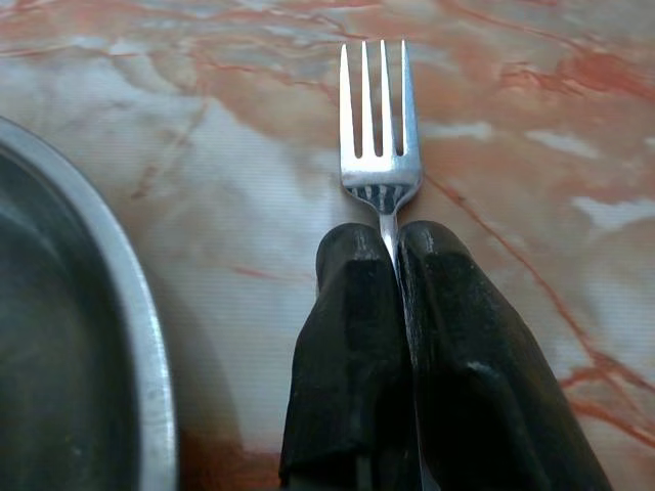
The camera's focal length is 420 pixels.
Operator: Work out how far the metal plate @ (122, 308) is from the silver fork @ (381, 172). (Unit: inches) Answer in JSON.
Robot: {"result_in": 3.3}
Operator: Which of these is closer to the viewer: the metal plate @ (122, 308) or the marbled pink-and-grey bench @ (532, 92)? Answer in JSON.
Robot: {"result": "metal plate"}
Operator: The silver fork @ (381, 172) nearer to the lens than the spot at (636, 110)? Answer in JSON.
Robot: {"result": true}
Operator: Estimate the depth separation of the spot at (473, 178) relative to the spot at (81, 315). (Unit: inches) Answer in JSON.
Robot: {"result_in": 1.4}
